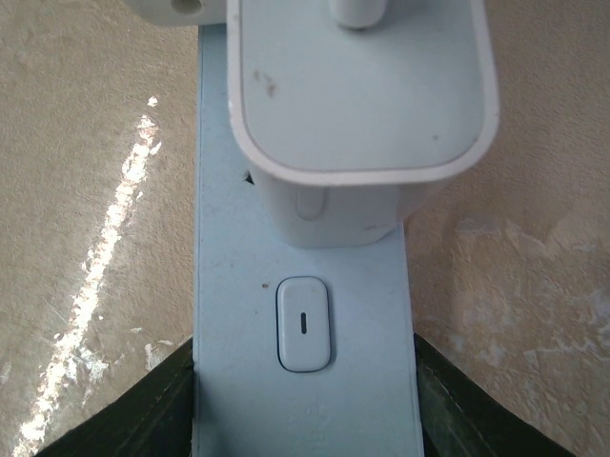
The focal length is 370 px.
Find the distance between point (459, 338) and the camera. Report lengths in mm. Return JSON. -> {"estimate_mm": 99}
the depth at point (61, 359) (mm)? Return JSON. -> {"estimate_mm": 99}
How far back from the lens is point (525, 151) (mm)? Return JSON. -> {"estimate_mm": 109}
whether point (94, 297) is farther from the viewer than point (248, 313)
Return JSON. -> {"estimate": true}
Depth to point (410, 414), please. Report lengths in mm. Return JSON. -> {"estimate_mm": 71}
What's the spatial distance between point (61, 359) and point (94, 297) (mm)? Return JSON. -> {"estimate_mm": 18}
